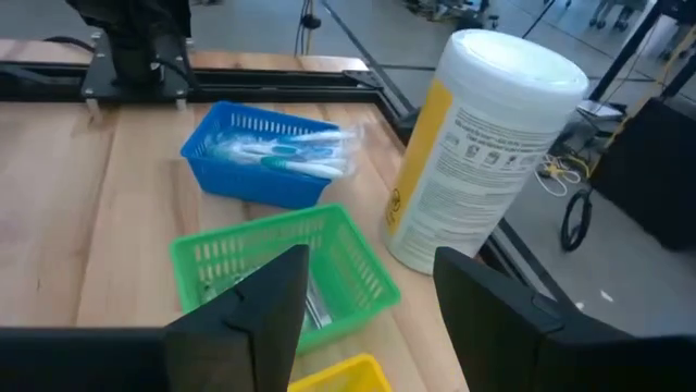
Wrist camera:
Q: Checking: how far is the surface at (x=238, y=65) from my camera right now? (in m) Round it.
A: I'd say 0.59 meters.
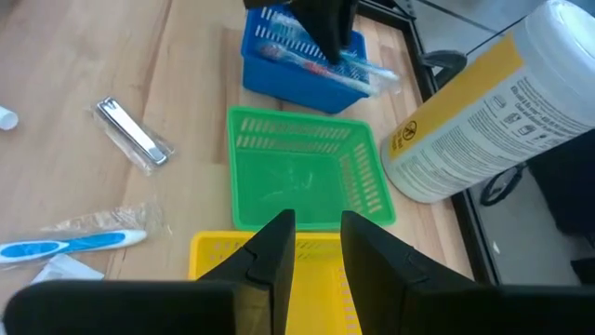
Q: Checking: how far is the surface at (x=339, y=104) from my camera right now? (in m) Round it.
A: I'd say 0.36 meters.
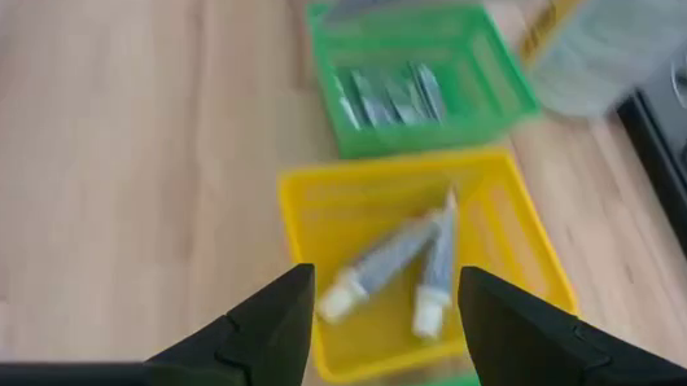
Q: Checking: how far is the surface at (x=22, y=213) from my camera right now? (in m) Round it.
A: I'd say 0.25 meters.
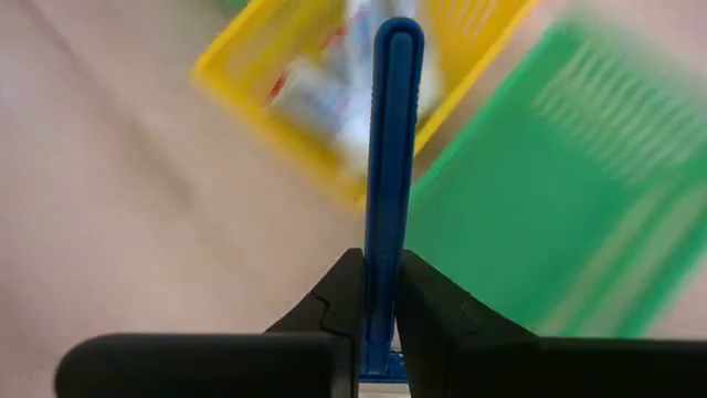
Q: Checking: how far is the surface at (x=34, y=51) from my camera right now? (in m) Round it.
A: I'd say 0.25 meters.
